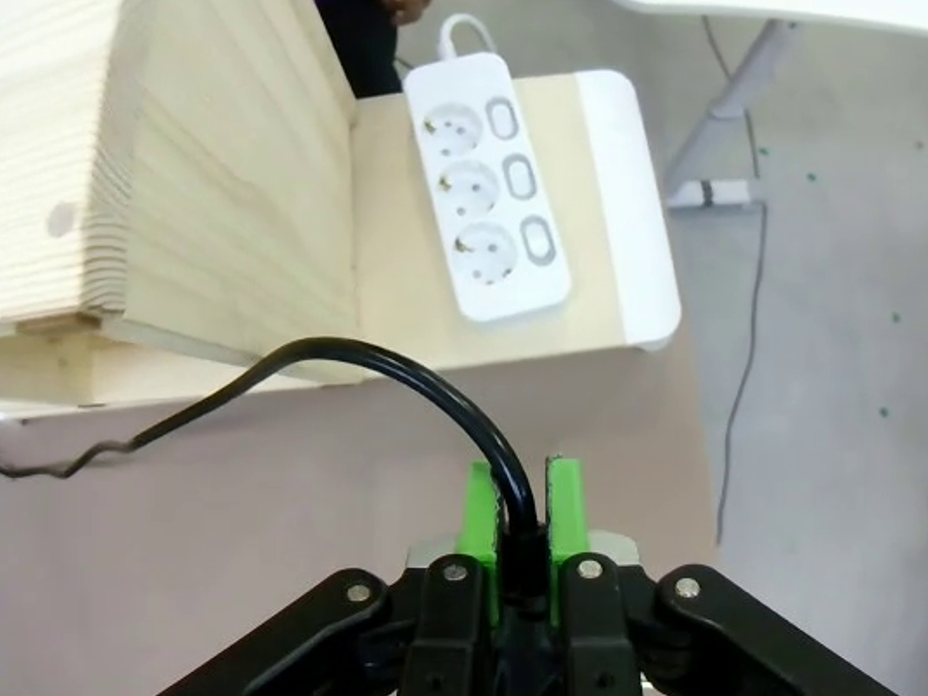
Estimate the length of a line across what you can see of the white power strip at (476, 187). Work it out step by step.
Actual span ≈ 6.8 cm
Opposite edges: (431, 200), (538, 171)
Span in the image = √((538 - 431)² + (200 - 171)²) = 111 px
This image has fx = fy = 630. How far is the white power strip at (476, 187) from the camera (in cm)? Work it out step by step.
Depth = focal length · actual span / span in the image = 630 · 6.8 / 111 = 38.6 cm
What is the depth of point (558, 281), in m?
0.364
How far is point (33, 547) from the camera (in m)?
0.412
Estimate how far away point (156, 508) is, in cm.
42.3
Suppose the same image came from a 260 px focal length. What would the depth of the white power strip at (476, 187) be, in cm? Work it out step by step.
Depth = focal length · actual span / span in the image = 260 · 6.8 / 111 = 15.9 cm
